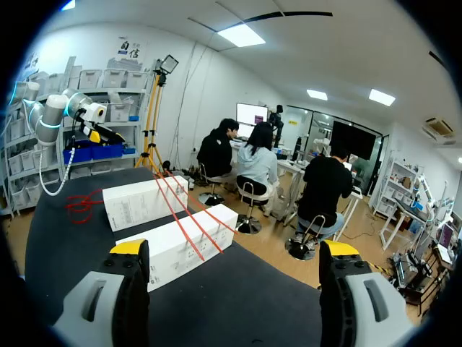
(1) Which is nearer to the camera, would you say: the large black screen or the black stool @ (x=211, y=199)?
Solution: the large black screen
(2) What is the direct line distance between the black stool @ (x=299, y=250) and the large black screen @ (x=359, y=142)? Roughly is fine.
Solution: 1473 millimetres
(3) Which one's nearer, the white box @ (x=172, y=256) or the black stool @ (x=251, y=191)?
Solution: the white box
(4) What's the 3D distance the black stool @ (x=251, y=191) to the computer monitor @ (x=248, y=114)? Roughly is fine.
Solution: 1594 millimetres
